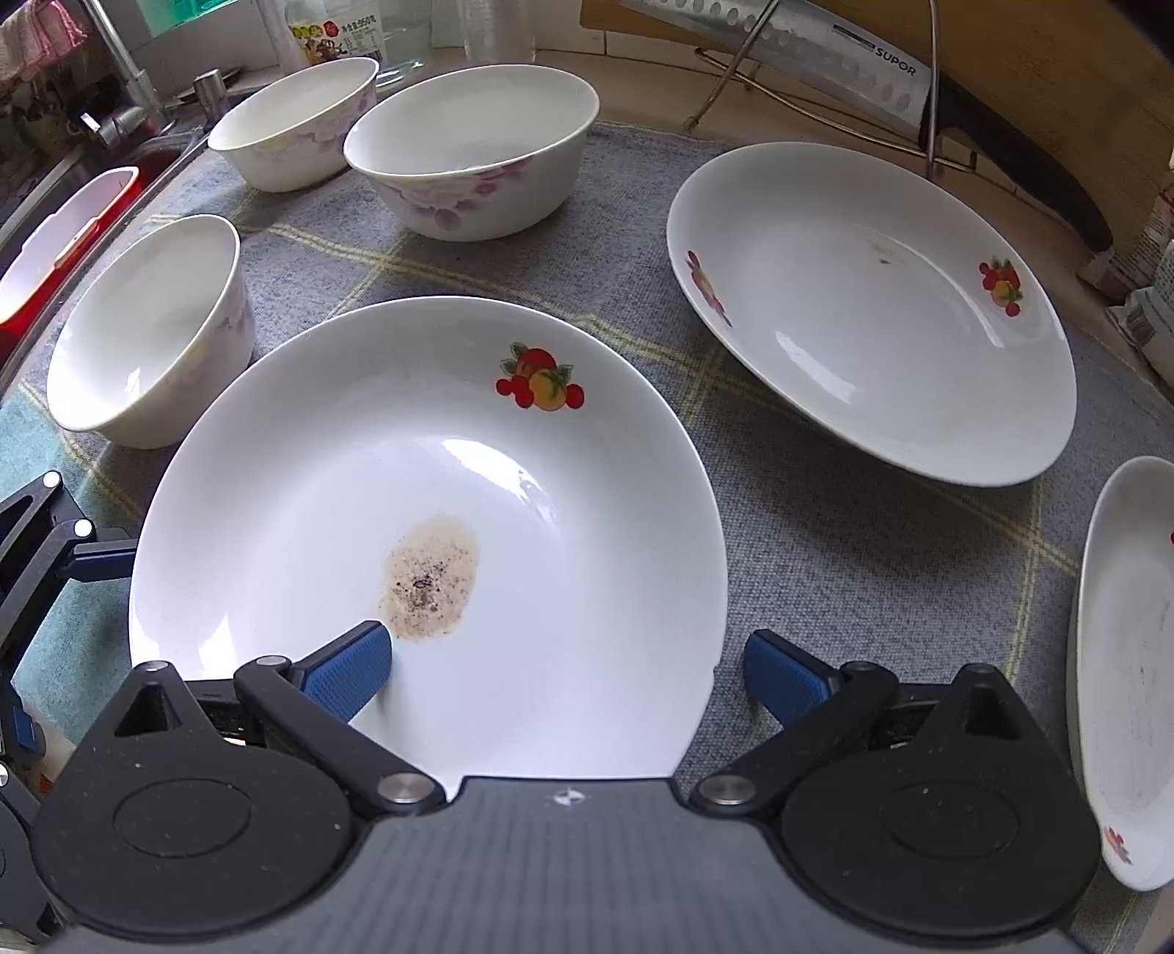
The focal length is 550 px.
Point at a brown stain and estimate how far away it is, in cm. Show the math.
Position in the image: (429, 580)
Opposite edges: (417, 641), (439, 515)
Size in the image = √((439 - 417)² + (641 - 515)²) = 128 px
Real size ≈ 3.9 cm
Depth = focal length · real size / size in the image = 550 · 3.9 / 128 = 16.8 cm
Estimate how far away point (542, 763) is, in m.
0.132
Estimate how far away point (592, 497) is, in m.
0.159
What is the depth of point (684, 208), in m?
0.185
